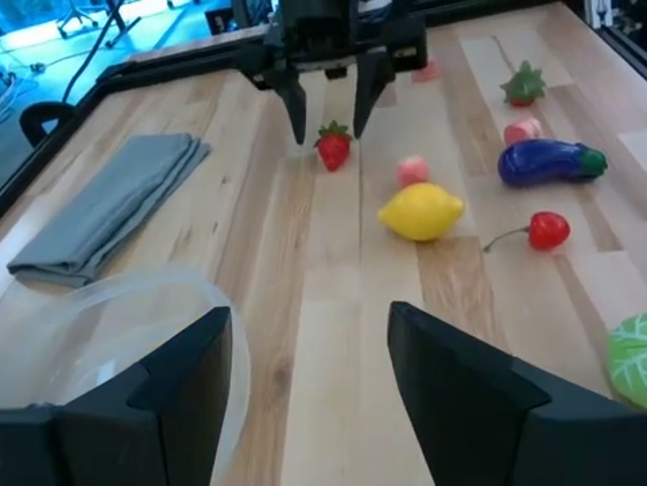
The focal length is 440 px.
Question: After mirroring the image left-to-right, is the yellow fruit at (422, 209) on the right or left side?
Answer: left

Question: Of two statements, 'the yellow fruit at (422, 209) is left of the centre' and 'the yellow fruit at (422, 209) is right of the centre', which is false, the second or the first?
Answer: the first

